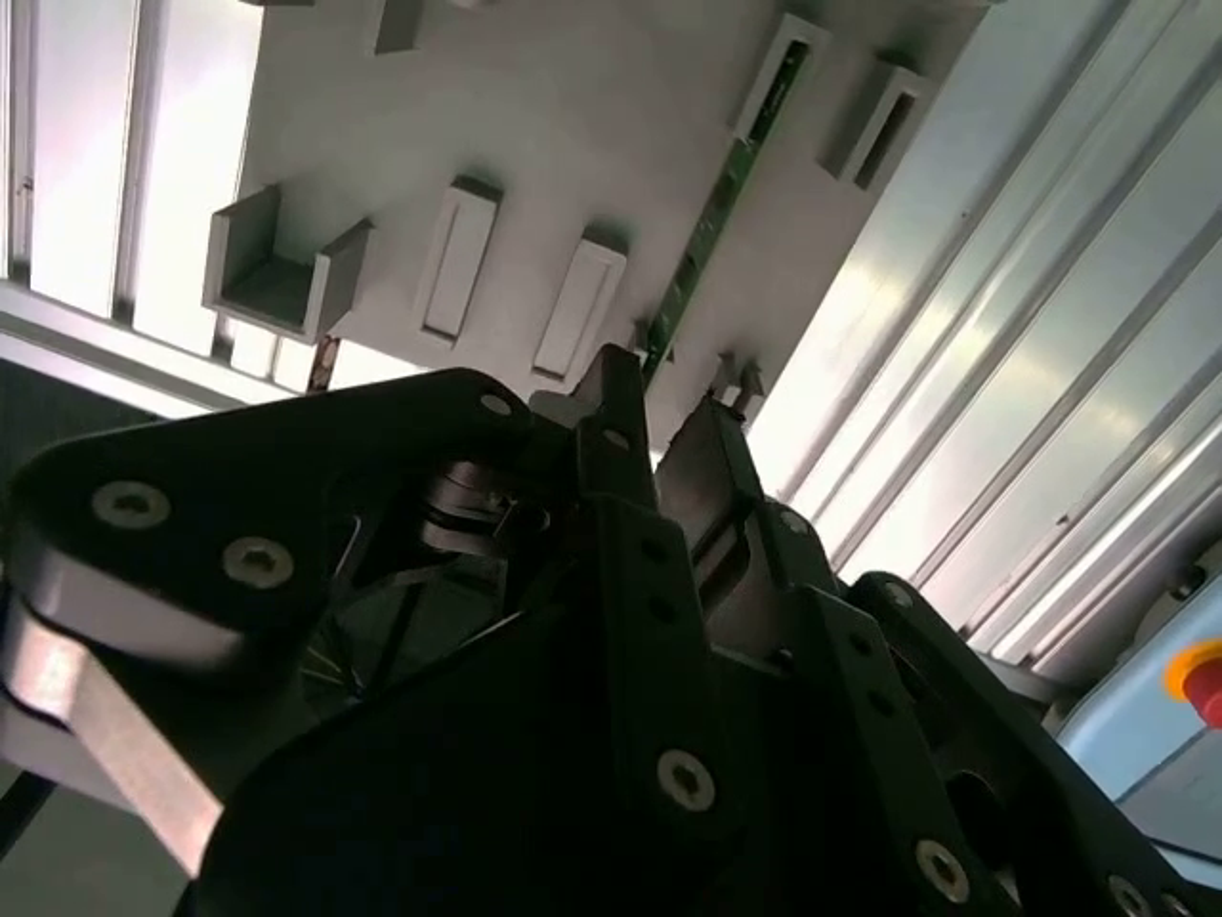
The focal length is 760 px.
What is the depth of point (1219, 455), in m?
0.309
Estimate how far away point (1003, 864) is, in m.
0.088
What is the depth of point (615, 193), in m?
0.259
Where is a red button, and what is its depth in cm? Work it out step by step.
Pixel: (1203, 686)
Endpoints: (1202, 661), (1202, 721)
Apparent size = 721 - 661 = 60 px
Actual size: about 2.3 cm
Depth = focal length * actual size / apparent size = 760 * 2.3 / 60 = 29.1 cm
